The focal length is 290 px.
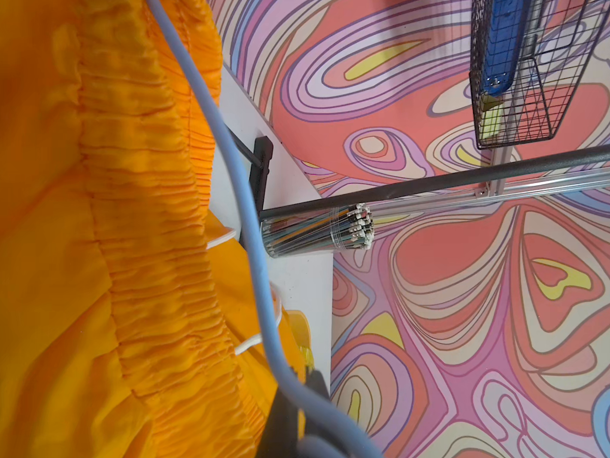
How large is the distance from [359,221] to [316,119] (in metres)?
0.275

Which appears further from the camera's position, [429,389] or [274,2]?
[429,389]

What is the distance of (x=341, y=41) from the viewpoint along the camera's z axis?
0.484m

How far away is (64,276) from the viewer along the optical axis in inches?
3.89

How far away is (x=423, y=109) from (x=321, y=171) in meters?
0.279

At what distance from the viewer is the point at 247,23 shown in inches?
18.09

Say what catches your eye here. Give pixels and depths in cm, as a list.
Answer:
- orange waistband [151, 191]: 10.9 cm

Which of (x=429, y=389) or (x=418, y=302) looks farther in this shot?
(x=418, y=302)

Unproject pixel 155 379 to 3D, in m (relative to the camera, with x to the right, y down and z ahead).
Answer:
(-0.055, 0.051, 0.105)

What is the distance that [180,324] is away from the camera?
0.358 feet

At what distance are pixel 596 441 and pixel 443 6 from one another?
0.756 metres

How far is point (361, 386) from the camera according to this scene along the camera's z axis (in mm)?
750

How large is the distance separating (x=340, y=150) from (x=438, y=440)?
644 millimetres

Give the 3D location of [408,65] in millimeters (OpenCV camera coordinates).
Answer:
(184, -275, 515)

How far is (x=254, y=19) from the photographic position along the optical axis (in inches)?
17.89

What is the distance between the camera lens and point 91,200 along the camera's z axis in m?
0.103

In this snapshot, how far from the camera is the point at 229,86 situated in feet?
1.583

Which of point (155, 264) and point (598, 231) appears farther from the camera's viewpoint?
point (598, 231)
